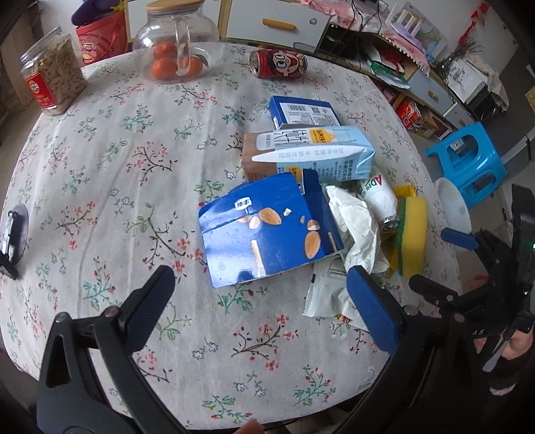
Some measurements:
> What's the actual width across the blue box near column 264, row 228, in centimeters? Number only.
7.1
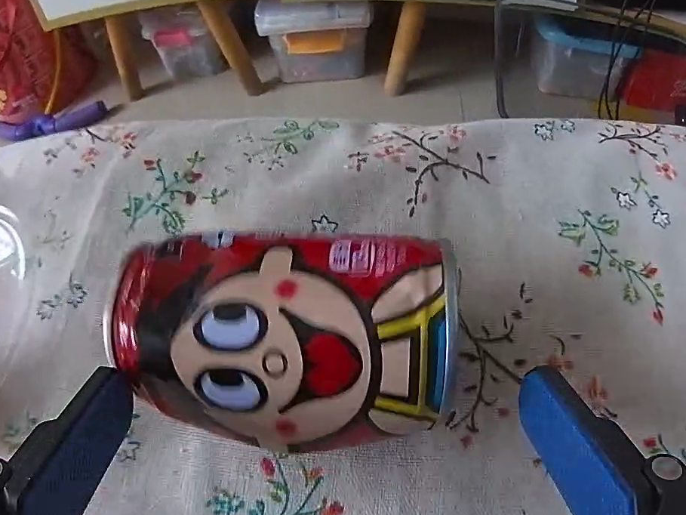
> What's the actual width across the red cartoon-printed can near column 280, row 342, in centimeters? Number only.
5.1
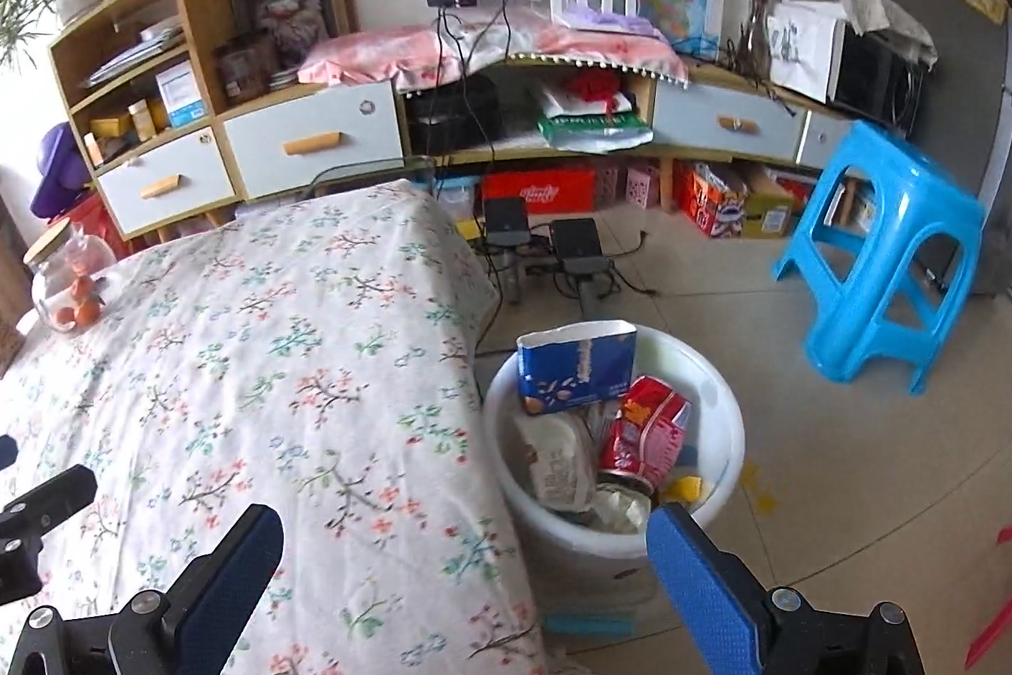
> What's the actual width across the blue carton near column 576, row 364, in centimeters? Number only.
6.5
